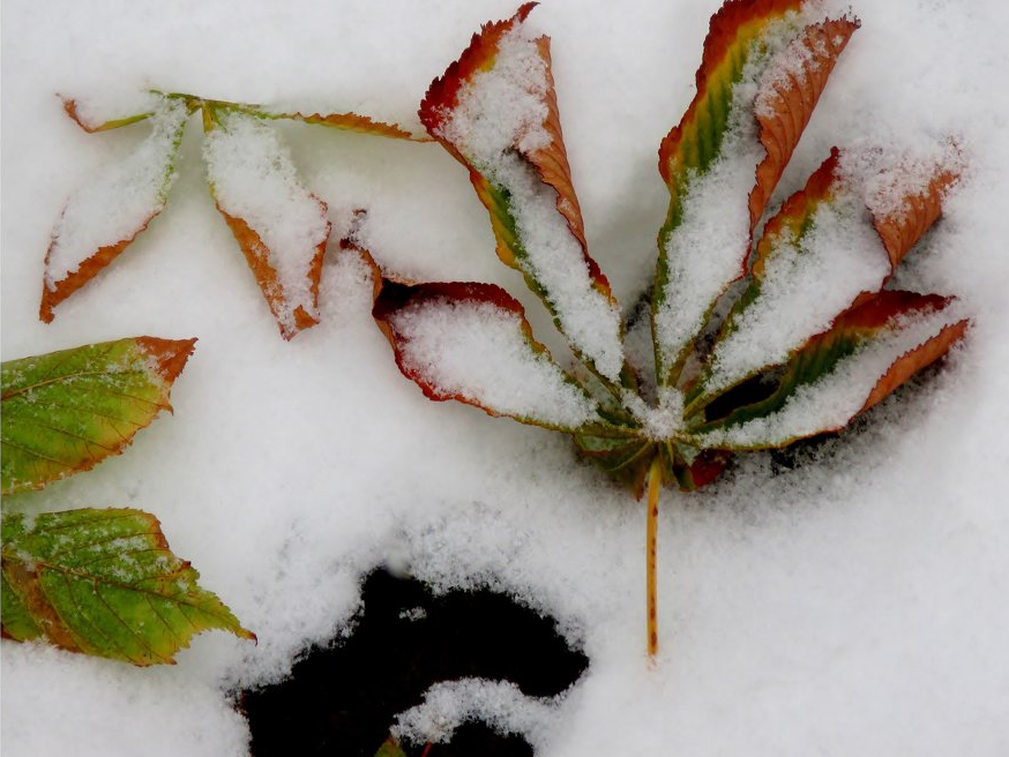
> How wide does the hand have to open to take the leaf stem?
0.3 centimetres
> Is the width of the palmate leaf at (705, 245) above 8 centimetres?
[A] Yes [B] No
A
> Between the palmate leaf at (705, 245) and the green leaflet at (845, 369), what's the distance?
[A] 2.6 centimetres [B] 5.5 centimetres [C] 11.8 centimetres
B
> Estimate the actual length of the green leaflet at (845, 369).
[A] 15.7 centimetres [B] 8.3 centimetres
B
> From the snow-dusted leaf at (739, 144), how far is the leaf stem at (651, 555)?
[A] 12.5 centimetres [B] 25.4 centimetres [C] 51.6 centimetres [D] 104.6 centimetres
A
